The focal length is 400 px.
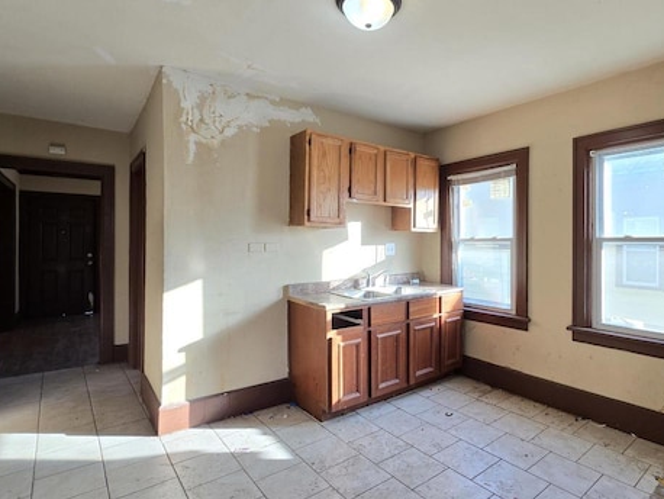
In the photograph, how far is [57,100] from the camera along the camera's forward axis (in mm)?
3700

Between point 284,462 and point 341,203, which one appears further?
point 341,203

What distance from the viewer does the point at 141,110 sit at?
12.7 feet

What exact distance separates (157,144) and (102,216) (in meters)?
1.79

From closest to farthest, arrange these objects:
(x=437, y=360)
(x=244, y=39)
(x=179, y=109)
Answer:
1. (x=244, y=39)
2. (x=179, y=109)
3. (x=437, y=360)

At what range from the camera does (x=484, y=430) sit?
2.73m

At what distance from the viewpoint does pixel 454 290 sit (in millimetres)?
3712

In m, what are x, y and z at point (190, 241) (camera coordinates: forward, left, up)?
(3.06, 1.00, 0.06)

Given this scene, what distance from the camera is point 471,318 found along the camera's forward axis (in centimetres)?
375

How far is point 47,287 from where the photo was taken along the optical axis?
23.5ft

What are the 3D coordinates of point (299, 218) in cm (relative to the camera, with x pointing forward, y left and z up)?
(332, 24, 26)

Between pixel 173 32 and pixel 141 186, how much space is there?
2.04 m

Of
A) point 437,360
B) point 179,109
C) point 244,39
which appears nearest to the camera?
point 244,39

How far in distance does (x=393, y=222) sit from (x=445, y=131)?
3.69 feet

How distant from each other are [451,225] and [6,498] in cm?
374

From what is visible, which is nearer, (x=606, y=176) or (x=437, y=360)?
(x=606, y=176)

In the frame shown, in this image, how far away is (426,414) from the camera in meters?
3.04

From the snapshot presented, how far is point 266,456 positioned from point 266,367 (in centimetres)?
85

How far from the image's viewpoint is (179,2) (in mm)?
2113

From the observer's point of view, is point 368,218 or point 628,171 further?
point 368,218

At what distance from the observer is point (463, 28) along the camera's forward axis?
215 cm

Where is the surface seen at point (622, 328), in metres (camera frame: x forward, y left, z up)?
(2.64, -2.13, -0.58)

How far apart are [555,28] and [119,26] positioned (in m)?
2.47
